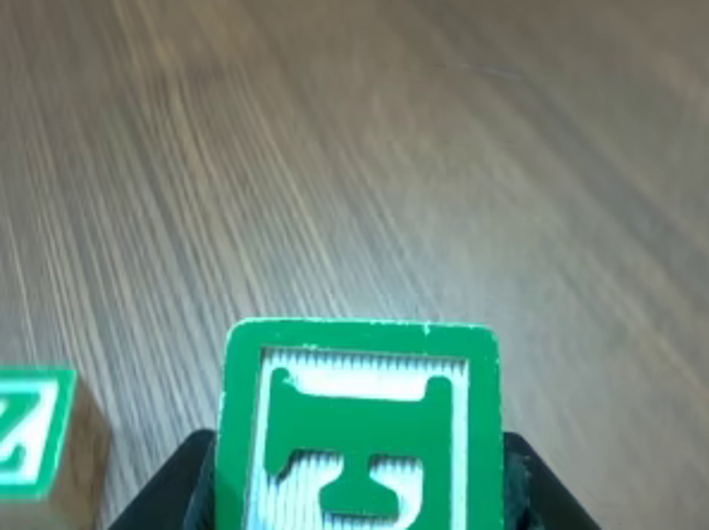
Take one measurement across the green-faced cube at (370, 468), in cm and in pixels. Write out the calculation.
Physical span ≈ 3.0 cm
Edge pixels: (216, 467), (503, 470)
Apparent span = √((503 - 216)² + (470 - 467)²) = 287 px
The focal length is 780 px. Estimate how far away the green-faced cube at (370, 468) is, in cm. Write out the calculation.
Depth = focal length × physical span / apparent span = 780 × 3.0 / 287 = 8.2 cm
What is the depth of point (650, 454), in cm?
19.2
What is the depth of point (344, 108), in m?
0.275
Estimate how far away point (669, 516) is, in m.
0.181
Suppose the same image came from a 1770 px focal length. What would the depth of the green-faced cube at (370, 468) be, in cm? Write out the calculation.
Depth = focal length × physical span / apparent span = 1770 × 3.0 / 287 = 18.5 cm
